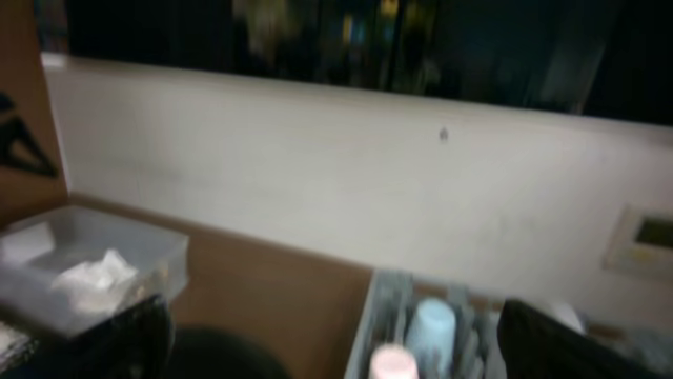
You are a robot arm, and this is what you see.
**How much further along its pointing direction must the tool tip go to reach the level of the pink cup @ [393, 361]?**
The pink cup @ [393, 361] is 22.5 centimetres ahead.

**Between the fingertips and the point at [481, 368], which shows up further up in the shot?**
The fingertips are further up in the shot.

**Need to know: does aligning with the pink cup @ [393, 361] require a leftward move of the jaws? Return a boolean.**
False

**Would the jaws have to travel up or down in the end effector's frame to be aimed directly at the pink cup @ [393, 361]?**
The gripper should go down.

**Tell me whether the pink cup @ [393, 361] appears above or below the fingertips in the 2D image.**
In the 2D image, the pink cup @ [393, 361] is below the fingertips.

